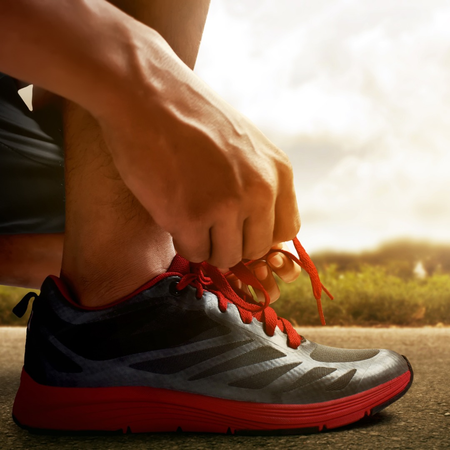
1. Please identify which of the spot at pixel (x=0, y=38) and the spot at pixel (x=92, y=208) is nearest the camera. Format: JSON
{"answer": "spot at pixel (x=0, y=38)"}
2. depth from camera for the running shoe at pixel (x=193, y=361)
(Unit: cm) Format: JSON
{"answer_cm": 47.2}
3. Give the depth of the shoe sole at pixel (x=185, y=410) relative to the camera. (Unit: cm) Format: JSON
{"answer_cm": 46.0}
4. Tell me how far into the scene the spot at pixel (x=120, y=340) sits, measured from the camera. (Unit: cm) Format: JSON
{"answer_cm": 47.1}
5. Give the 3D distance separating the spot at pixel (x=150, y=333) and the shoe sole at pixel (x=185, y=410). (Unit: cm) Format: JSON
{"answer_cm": 6.2}
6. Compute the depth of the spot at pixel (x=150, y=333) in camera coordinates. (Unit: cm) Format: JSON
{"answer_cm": 47.5}
